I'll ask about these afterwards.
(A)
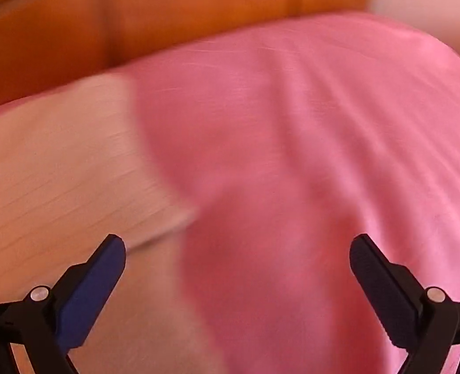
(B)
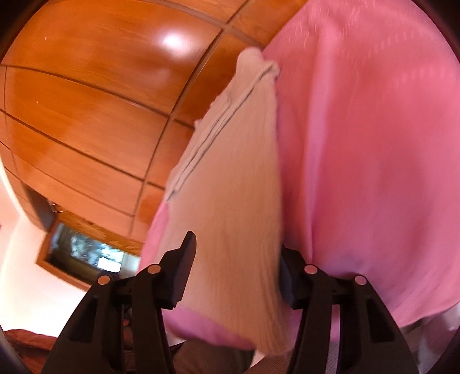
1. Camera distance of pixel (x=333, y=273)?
Approx. 8.0 centimeters
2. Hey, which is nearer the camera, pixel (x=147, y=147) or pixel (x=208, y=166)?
Pixel (x=208, y=166)
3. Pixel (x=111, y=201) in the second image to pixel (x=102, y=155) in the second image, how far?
Approx. 37.7 centimeters
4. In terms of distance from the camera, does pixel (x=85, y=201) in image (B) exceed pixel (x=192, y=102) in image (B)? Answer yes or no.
Yes
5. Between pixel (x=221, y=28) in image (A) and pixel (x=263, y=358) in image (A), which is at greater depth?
Pixel (x=221, y=28) in image (A)
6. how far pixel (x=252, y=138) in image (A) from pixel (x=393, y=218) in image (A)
Approx. 13.1 centimeters
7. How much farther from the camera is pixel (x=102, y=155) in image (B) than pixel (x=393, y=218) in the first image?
53.1 centimeters
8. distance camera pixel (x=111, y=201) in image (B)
Approx. 96.5 centimeters
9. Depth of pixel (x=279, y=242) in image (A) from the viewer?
Approx. 16.9 centimeters
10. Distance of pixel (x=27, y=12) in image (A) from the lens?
Approx. 23.3 centimeters
